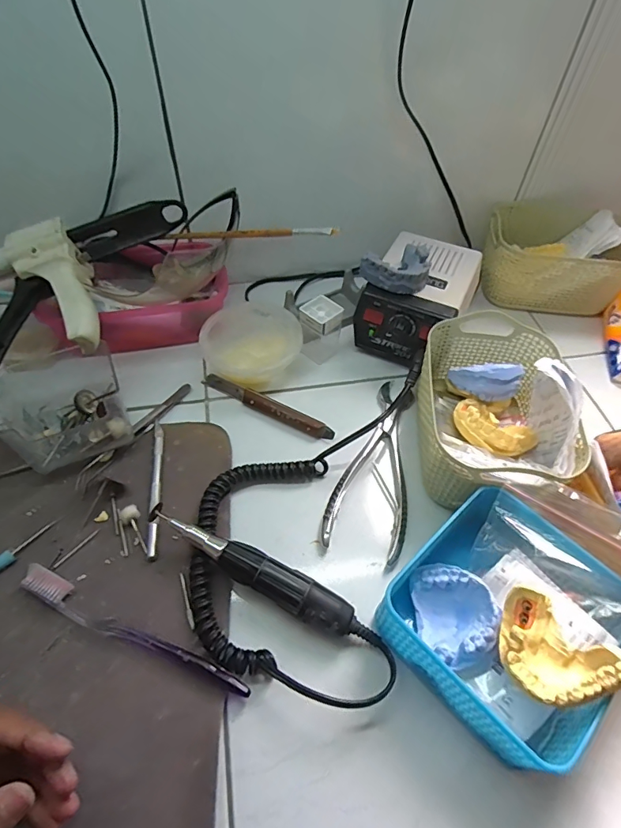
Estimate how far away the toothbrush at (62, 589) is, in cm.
32.3
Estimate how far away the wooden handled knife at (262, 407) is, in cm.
45.7
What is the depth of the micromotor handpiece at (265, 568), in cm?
34.5
